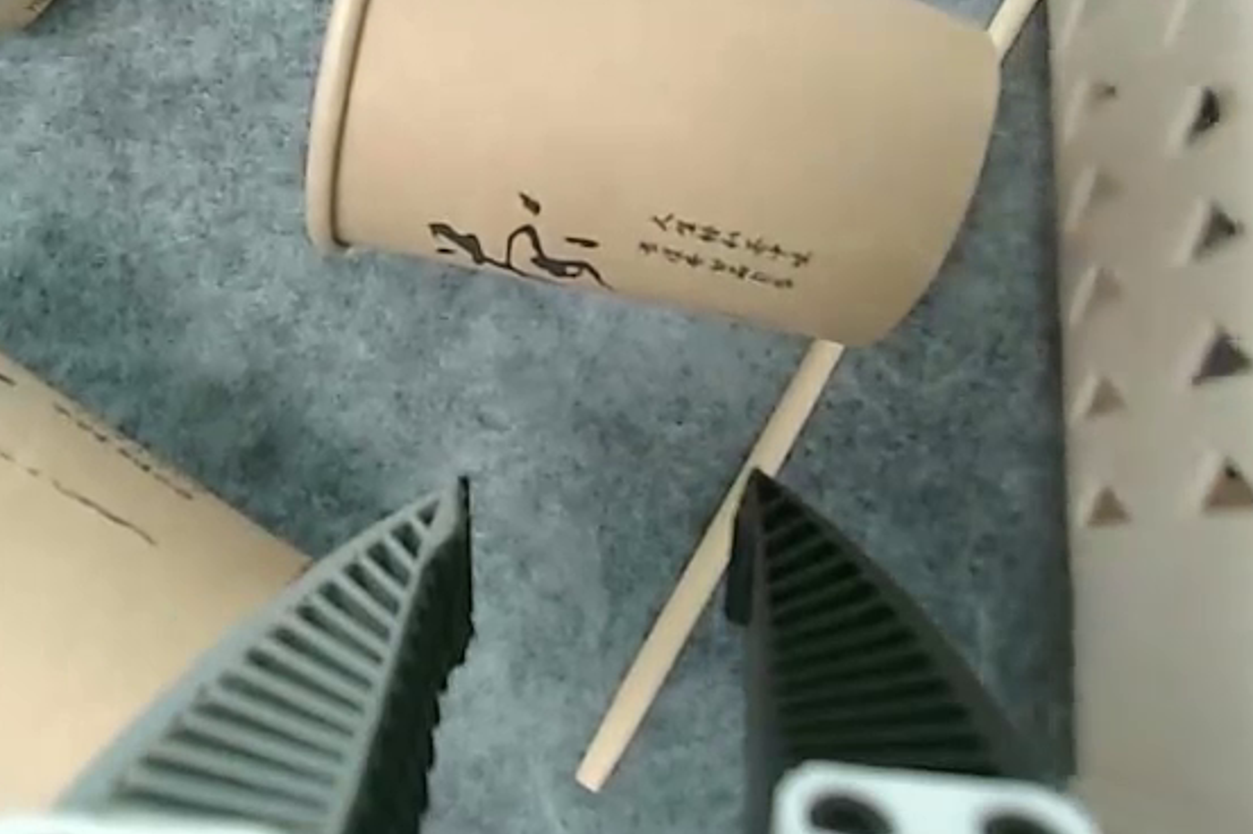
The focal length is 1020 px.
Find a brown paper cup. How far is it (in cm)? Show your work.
Location: (592, 80)
Edges: (336, 8), (989, 130)
Apparent span = sqrt((989 - 336)^2 + (130 - 8)^2) = 664 px
Real span ≈ 8.7 cm
Depth = focal length * real span / apparent span = 1020 * 8.7 / 664 = 13.4 cm
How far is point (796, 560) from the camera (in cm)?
11.4
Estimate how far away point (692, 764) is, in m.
0.172
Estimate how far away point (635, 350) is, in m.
0.187
